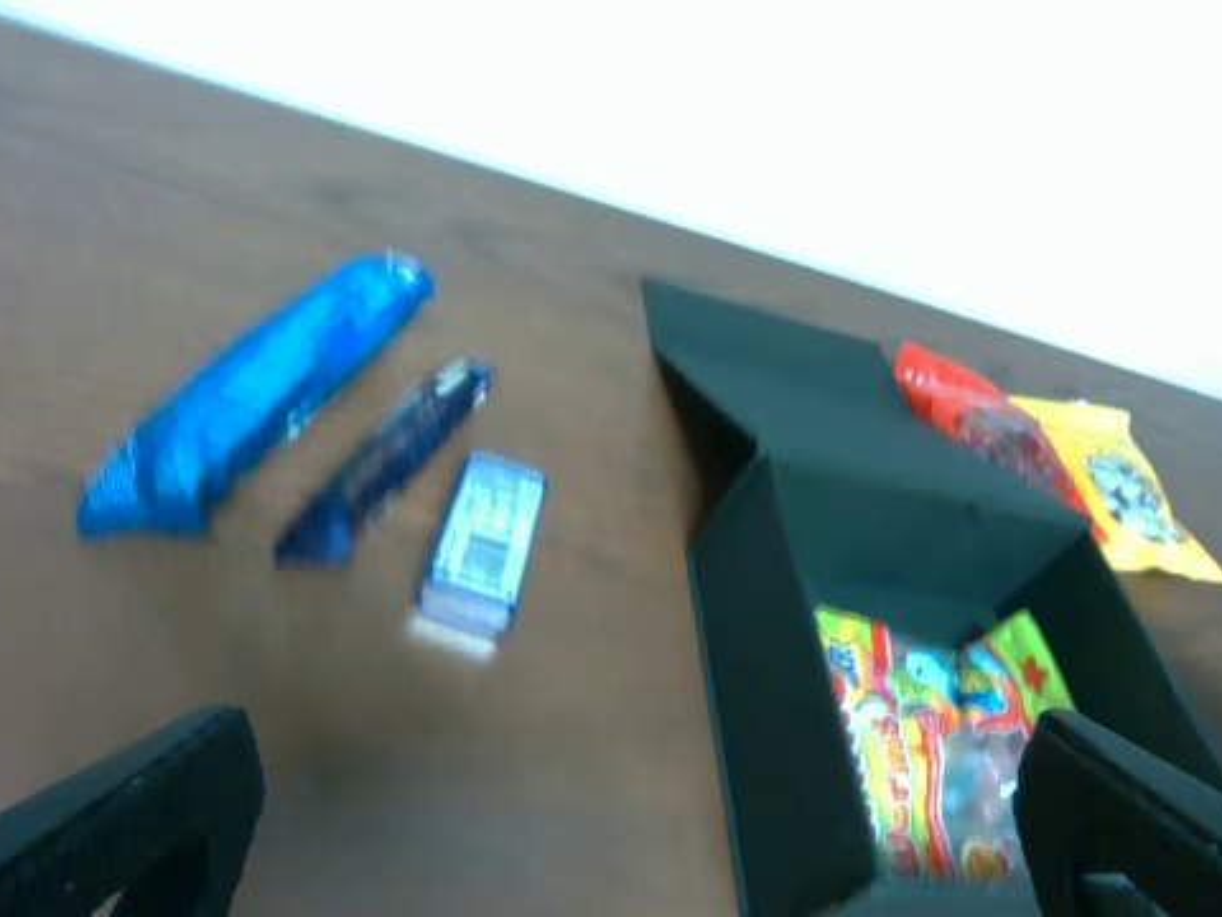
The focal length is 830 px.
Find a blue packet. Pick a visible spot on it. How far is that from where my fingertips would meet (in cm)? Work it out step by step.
Where the fingertips would meet: pixel (623, 752), depth: about 9.5 cm
Blue packet: pixel (245, 406), depth: about 32.9 cm
Ahead = object depth - fingertip depth = 32.9 - 9.5 = 23.4 cm
Right of the fingertips: about -15.3 cm
Down from the fingertips: about -5.5 cm
Total distance = sqrt(ahead^2 + right^2 + down^2) = sqrt(23.4^2 + (-15.3)^2 + (-5.5)^2) = 28.5 cm
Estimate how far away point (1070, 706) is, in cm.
40.5
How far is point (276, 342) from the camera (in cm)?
35.6
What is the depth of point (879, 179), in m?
0.657
